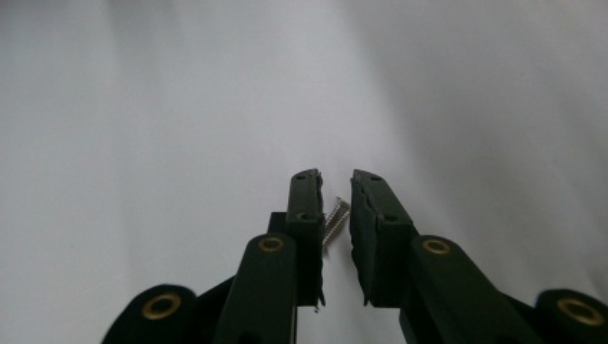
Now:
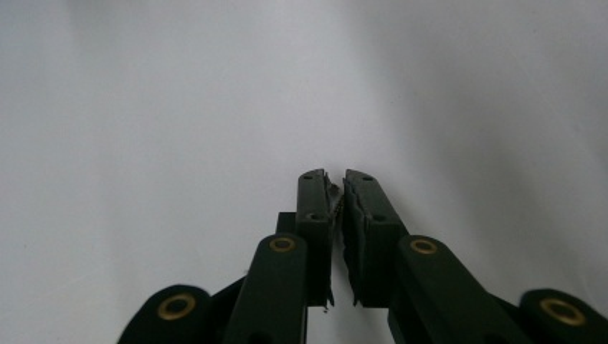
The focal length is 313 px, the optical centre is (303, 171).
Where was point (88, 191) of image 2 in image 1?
[124, 198]
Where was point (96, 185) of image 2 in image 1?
[132, 193]
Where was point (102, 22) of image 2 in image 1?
[140, 47]
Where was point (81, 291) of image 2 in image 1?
[116, 286]
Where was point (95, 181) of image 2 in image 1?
[130, 189]
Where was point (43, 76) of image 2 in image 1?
[86, 94]
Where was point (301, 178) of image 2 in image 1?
on the gripper
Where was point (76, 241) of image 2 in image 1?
[113, 242]
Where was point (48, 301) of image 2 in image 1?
[87, 293]
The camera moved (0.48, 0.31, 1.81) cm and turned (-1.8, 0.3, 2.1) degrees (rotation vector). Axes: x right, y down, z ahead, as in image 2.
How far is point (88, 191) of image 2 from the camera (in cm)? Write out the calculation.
Same point in image 1: (124, 198)
Lens distortion: small
Without the rotation = (124, 198) rotated by (1.8, -0.3, -2.1) degrees = (123, 195)
Disparity in x = 123 - 88 = 35 px
Pixels from centre = 123 - 303 = -180 px
Depth = (focal length × move right - pixels from centre × move ahead) / disparity = (313 × 0.48 - (-180) × 1.81) / 35 = (150.24 - (-325.8)) / 35 = 476.04 / 35 = 13.6 cm
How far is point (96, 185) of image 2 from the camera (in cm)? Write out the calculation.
Same point in image 1: (132, 193)
Lens distortion: small
Without the rotation = (132, 193) rotated by (1.8, -0.3, -2.1) degrees = (131, 189)
Disparity in x = 131 - 96 = 35 px
Pixels from centre = 131 - 303 = -172 px
Depth = (focal length × move right - pixels from centre × move ahead) / disparity = (313 × 0.48 - (-172) × 1.81) / 35 = (150.24 - (-311.32)) / 35 = 461.56 / 35 = 13.2 cm
